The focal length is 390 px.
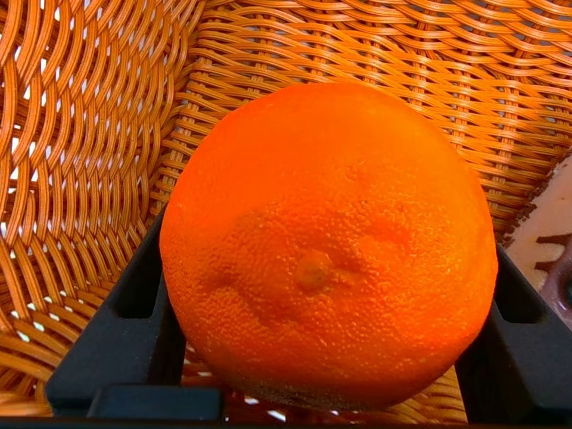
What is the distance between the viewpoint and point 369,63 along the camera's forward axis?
173 mm

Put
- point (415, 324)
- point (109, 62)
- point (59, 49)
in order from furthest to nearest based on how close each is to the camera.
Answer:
point (109, 62), point (59, 49), point (415, 324)

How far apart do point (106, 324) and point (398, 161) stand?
2.71 inches

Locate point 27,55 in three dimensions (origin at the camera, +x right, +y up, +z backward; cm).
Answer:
(-7.2, 4.4, -10.6)

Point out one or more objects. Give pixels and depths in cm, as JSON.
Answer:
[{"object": "orange", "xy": [328, 250], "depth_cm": 7.0}]

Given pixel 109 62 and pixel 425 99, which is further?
pixel 425 99

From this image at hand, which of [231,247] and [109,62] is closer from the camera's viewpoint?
[231,247]

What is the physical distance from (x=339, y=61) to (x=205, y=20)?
0.204ft

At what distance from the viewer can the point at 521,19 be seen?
0.535 ft

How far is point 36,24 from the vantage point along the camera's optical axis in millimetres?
107

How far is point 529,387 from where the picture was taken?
0.070 meters

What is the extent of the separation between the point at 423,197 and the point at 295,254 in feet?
0.086

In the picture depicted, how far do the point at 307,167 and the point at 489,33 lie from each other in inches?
5.70

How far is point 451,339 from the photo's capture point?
7.3 centimetres

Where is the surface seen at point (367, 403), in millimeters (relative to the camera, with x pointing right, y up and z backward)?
(16, -37, -76)

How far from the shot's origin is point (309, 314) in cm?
7.1

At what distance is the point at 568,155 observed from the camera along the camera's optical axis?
163mm

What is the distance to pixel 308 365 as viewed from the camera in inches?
2.82
